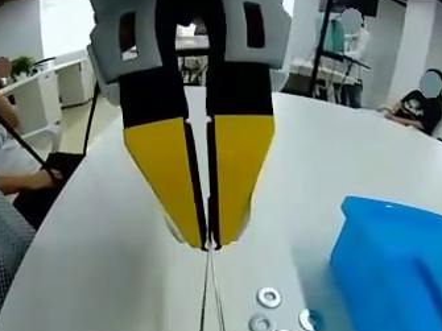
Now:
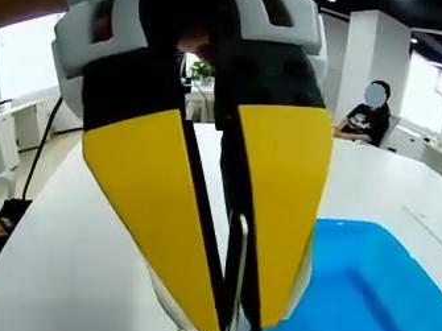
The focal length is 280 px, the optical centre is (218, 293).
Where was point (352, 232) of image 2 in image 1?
[427, 224]
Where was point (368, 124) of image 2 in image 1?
[422, 111]
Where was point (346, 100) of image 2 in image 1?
[400, 84]
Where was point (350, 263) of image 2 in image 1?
[419, 254]
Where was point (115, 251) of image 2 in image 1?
hidden
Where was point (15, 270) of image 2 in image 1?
[67, 223]
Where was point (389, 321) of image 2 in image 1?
out of view
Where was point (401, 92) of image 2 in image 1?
out of view
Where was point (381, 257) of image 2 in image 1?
out of view
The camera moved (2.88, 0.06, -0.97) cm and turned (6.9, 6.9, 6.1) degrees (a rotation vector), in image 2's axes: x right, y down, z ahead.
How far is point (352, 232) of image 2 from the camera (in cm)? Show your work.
In image 1: (427, 224)
Lens distortion: too large to triangulate
Estimated depth ~ 20.4 cm
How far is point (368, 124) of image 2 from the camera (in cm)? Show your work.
In image 1: (422, 111)
Lens distortion: too large to triangulate
Estimated depth ~ 169.7 cm
